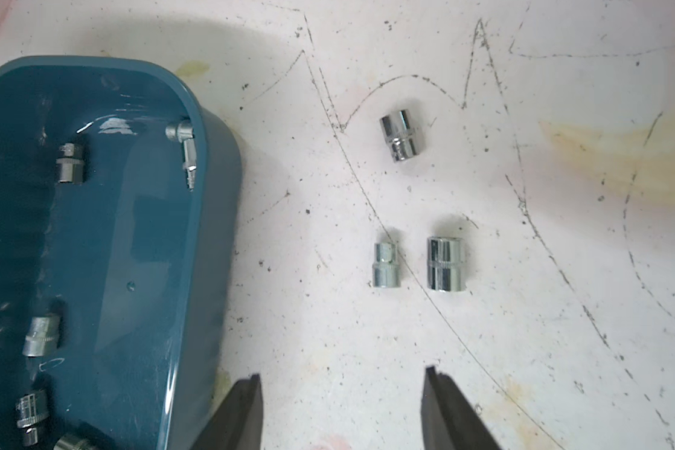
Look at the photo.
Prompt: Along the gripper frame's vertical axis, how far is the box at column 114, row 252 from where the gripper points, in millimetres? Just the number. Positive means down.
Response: 83

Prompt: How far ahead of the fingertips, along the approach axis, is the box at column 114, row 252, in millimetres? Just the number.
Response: 159

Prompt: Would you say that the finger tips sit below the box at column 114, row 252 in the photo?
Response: yes

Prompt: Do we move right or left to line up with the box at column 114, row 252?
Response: left

